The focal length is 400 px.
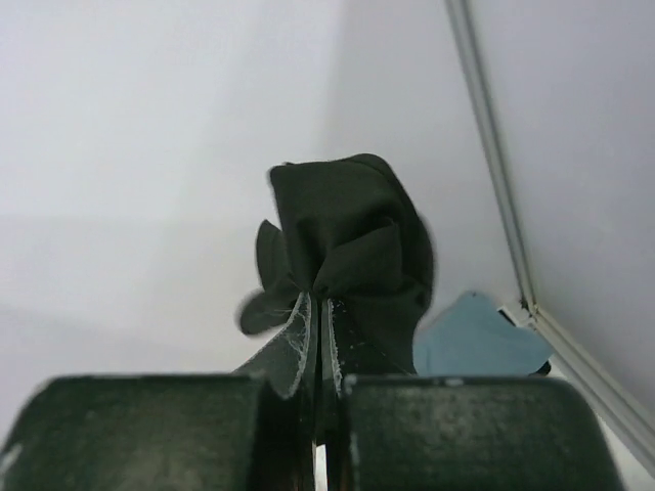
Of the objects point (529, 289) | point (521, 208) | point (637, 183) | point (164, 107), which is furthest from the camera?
point (529, 289)

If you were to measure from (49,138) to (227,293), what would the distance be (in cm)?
37.8

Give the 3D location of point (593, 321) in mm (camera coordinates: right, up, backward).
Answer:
(451, -127, -668)

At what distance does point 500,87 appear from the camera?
0.599 metres

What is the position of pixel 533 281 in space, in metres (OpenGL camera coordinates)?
(0.433, -0.074, -0.827)

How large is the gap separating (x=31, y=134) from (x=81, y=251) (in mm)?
199

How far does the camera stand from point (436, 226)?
2.511ft

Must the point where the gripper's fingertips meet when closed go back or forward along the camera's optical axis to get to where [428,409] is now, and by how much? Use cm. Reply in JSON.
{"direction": "back", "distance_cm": 11.7}

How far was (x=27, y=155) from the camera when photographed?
589mm

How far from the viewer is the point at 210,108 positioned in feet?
1.971

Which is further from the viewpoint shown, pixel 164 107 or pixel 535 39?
pixel 164 107

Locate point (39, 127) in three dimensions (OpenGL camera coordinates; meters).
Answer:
(-0.415, 0.173, -0.574)

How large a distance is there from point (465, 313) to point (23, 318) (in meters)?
0.839

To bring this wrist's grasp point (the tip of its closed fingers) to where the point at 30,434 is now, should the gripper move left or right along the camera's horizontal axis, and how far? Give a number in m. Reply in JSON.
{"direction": "left", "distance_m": 0.022}

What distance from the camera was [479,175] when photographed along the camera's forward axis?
28.54 inches

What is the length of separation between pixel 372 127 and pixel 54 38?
46.2 cm

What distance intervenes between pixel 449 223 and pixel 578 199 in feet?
0.818

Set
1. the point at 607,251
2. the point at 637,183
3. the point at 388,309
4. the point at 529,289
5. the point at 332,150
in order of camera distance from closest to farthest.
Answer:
the point at 388,309, the point at 637,183, the point at 607,251, the point at 332,150, the point at 529,289

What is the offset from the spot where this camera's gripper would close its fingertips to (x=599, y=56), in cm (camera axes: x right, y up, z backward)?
(27.8, 21.2, -25.0)

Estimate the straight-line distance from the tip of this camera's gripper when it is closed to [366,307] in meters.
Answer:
0.019

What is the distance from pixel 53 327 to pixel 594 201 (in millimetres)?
913

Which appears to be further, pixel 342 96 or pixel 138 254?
pixel 138 254

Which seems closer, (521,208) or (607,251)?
(607,251)

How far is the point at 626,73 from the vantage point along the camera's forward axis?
14.81 inches

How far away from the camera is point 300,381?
0.071 meters

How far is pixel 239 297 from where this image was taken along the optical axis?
77.5cm

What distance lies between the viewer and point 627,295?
53.9 centimetres
